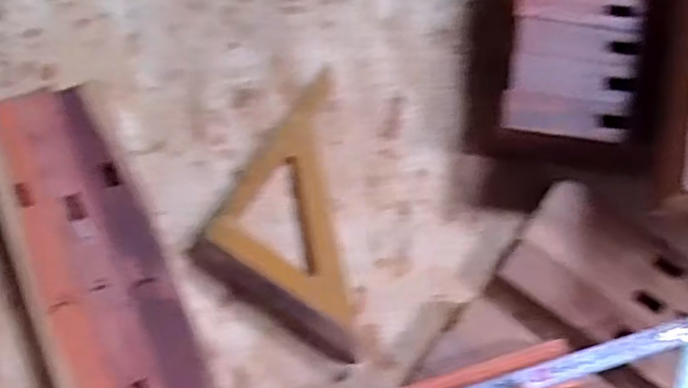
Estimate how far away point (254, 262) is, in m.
0.48
